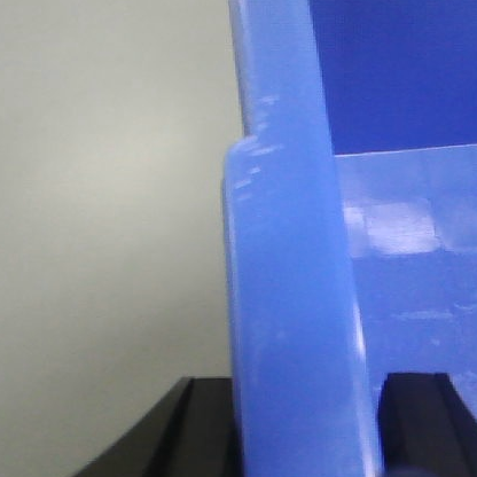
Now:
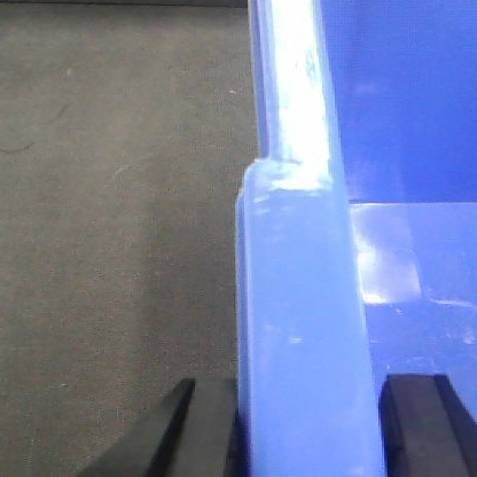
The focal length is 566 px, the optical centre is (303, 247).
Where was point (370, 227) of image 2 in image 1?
[381, 178]
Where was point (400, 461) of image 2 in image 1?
on the gripper
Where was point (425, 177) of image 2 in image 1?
[442, 123]
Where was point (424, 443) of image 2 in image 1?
on the gripper
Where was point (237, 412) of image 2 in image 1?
on the gripper
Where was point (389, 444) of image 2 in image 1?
on the gripper
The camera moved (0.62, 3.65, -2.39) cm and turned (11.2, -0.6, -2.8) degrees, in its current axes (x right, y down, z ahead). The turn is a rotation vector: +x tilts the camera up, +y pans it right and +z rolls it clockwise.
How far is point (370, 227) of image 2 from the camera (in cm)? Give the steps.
Same point in image 1: (381, 178)
Lens distortion: small
Corrected for the turn = (381, 178) rotated by (-11.2, 0.6, 2.8) degrees = (387, 293)
Parallax in y = 293 − 227 = 66 px
Pixels from centre = 293 − 247 = 46 px
Depth = (focal length × move down − pixels from centre × move ahead) ÷ parallax = (566 × 3.65 − 46 × (-2.39)) ÷ 66 = (2065.9 − (-109.94)) ÷ 66 = 2175.84 ÷ 66 = 33.0 cm
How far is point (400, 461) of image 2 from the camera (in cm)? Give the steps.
Same point in image 1: it moves with the camera, so can't triangulate
Depth ≈ 8.7 cm
